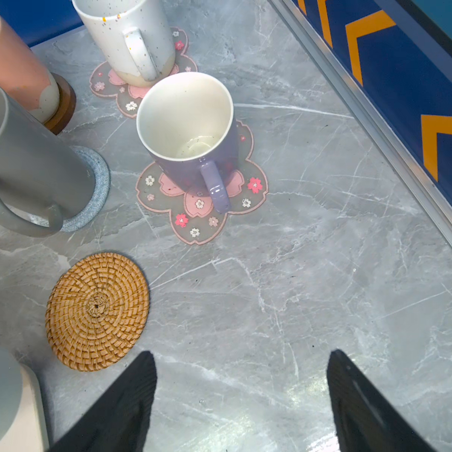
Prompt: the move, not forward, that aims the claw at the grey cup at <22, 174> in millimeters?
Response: left by 184 millimeters / up by 21 millimeters

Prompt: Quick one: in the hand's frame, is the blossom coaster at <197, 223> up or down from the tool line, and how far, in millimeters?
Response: down by 45 millimeters

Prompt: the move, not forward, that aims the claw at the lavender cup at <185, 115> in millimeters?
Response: left by 55 millimeters / up by 58 millimeters

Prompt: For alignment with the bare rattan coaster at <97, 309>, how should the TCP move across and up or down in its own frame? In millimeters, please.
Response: left by 144 millimeters / down by 108 millimeters

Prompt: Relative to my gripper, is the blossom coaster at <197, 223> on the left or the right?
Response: left

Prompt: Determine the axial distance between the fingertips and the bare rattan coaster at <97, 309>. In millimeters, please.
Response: about 133 millimeters

